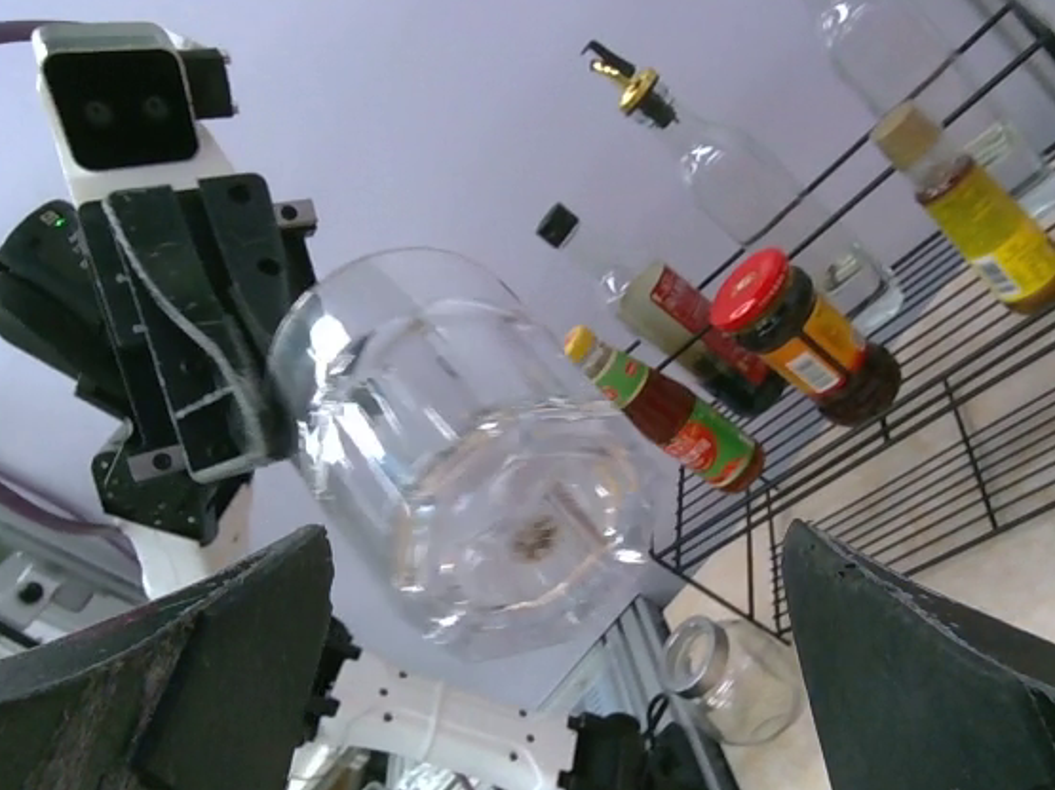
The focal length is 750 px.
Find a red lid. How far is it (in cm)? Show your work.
Location: (746, 293)
Edge pixels: (722, 330), (776, 249)
Apparent size = √((776 - 722)² + (330 - 249)²) = 97 px
Physical size ≈ 6.4 cm
Depth = focal length · physical size / apparent size = 750 · 6.4 / 97 = 49.5 cm
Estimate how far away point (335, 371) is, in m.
0.183
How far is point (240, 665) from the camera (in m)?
0.104
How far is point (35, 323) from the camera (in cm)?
30.5
